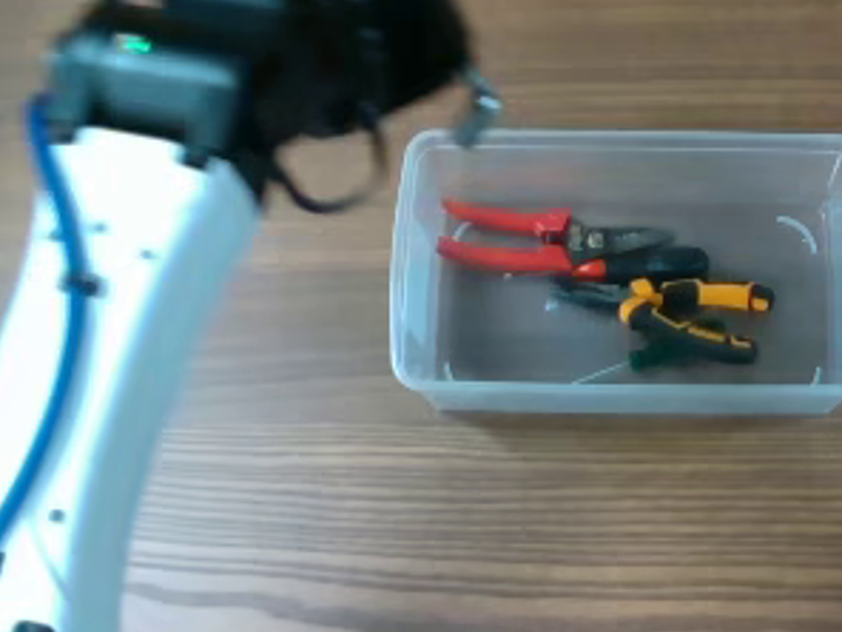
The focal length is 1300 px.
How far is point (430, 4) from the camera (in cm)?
61.5
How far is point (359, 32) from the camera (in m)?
0.591
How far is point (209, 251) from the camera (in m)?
0.473
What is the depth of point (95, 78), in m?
0.466
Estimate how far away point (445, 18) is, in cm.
61.5
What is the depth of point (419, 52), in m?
0.625
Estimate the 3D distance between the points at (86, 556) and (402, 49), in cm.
29.9
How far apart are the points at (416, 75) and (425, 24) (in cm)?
2.5
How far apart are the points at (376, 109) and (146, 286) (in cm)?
22.6
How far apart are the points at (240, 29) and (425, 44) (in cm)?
15.4
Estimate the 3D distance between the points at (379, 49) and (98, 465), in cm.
25.8
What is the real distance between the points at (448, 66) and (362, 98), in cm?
4.3
